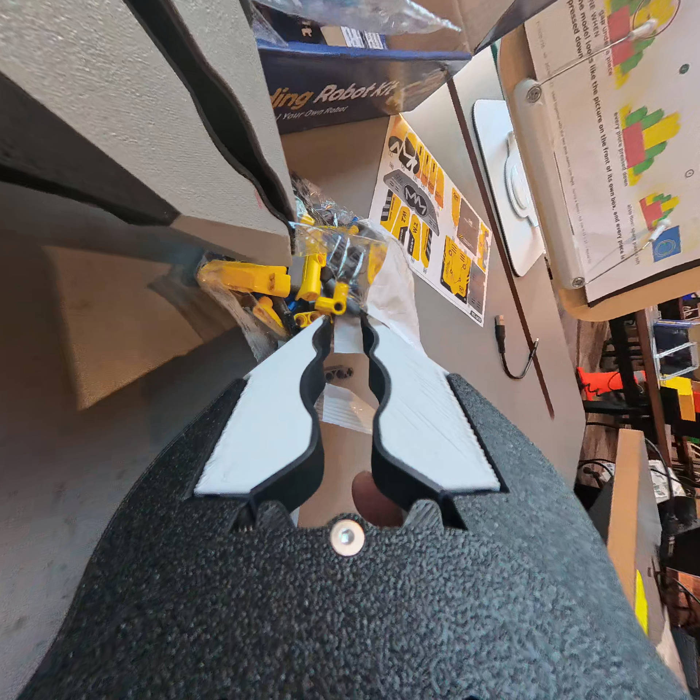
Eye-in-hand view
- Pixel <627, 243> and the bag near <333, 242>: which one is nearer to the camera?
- The bag near <333, 242> is nearer the lens.
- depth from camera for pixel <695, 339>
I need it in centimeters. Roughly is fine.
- Looks like 137 cm.
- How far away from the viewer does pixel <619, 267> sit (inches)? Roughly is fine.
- Roughly 13 in.
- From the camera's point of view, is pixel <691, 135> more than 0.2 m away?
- Yes
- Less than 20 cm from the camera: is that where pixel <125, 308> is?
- Yes
